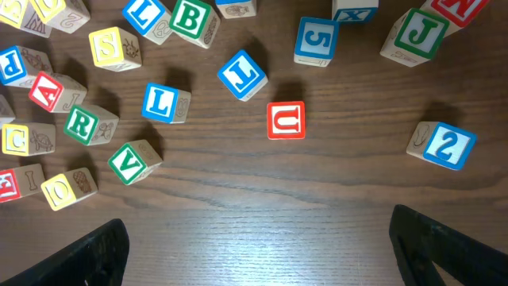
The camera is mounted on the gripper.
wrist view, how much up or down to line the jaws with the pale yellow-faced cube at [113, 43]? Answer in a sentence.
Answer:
In the tool frame, the pale yellow-faced cube at [113, 43]'s up/down displacement from the approach line is 5.7 centimeters up.
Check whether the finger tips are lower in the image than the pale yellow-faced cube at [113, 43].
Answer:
Yes.
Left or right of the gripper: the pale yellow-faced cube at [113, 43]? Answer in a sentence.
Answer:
To reach the pale yellow-faced cube at [113, 43], the hand has to go left.
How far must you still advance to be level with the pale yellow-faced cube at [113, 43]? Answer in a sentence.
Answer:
Counting only the direction the gripper points, the pale yellow-faced cube at [113, 43] is ahead of the jaw tips by 16.8 centimeters.
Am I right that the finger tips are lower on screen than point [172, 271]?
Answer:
No.
